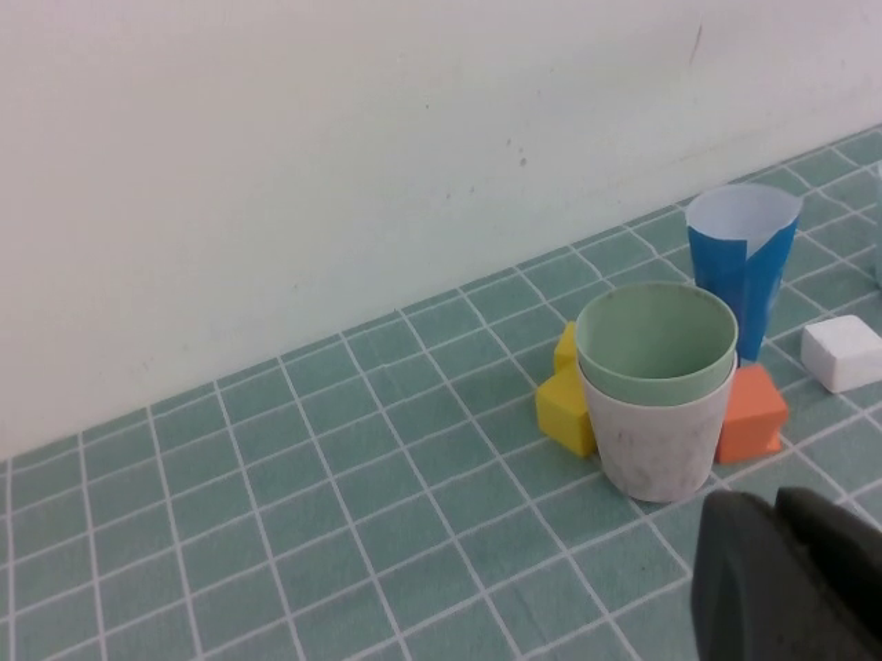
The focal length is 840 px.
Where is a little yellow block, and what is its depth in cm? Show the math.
Location: (561, 409)
Opposite edges: (553, 377), (571, 450)
Apparent span = sqrt((571 - 553)^2 + (450 - 377)^2) = 75 px
Actual span ≈ 4.7 cm
Depth = focal length * actual span / apparent span = 840 * 4.7 / 75 = 52.6 cm
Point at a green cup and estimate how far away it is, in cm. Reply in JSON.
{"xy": [653, 340], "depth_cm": 46.9}
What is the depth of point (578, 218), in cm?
69.8
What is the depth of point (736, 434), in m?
0.47
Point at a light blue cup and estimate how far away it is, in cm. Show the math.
Location: (739, 223)
Opposite edges: (691, 254), (781, 280)
Apparent span = sqrt((781 - 691)^2 + (280 - 254)^2) = 94 px
Actual span ≈ 5.5 cm
Depth = focal length * actual span / apparent span = 840 * 5.5 / 94 = 49.1 cm
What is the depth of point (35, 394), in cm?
59.0
